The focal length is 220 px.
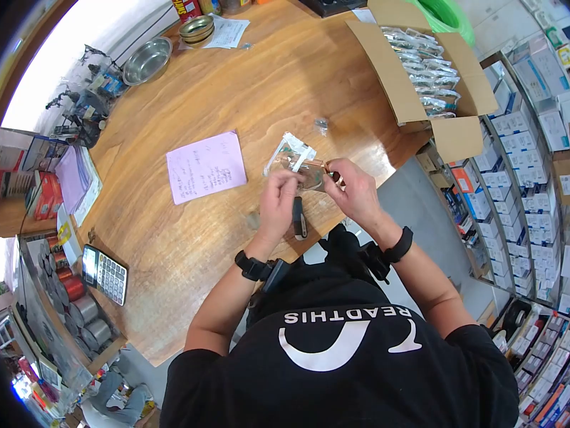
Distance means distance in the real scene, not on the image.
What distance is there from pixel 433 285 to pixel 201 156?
0.539 m

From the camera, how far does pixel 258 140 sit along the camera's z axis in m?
0.490

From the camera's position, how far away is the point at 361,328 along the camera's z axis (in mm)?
201

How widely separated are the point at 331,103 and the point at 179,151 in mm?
389

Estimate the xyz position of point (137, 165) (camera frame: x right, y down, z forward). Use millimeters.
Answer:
(-390, -124, 470)

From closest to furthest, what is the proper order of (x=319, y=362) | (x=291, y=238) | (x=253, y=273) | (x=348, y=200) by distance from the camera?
(x=319, y=362) → (x=348, y=200) → (x=253, y=273) → (x=291, y=238)

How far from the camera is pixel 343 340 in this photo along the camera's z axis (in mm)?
194

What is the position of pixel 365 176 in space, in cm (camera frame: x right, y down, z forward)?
(11.9, -5.7, 30.9)

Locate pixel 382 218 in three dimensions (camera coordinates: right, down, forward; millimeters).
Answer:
(149, 7, 314)

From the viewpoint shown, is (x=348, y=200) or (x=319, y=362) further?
(x=348, y=200)

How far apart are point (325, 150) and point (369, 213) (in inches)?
9.34

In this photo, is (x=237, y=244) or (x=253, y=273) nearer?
(x=253, y=273)

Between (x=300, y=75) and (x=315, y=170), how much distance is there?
0.320 m

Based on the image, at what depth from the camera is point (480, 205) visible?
89.3 cm

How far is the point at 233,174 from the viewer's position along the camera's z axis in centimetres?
48.6

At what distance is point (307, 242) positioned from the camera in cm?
49.9

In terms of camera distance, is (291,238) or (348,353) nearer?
(348,353)

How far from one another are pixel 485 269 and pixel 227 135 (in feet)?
6.740

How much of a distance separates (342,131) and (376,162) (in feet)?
0.376

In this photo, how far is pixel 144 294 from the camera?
0.497 meters

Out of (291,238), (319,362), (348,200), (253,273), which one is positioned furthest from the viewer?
(291,238)

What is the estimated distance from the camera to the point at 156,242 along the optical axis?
1.609 feet

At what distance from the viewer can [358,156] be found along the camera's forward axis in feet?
1.626
